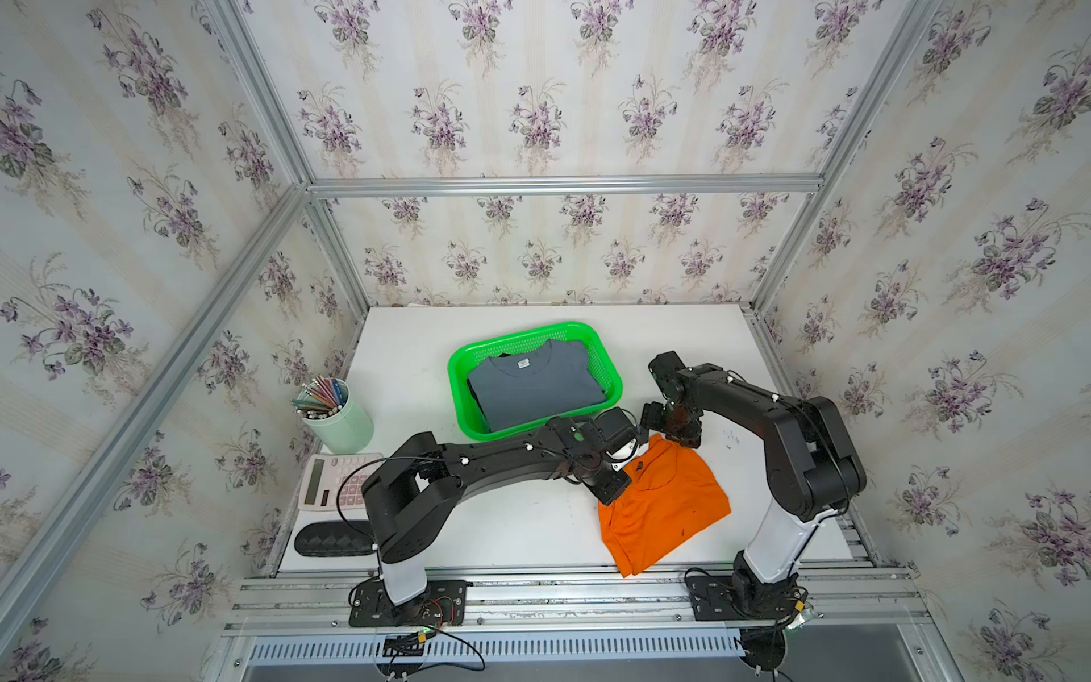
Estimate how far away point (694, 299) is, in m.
1.266
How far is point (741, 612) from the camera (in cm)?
72.7
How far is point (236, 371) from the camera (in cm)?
77.8
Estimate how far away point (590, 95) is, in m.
0.851
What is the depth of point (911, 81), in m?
0.768
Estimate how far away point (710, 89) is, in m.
0.846
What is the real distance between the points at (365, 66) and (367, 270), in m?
0.530
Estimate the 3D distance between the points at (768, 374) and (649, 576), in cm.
61.1
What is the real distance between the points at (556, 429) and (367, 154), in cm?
76.5
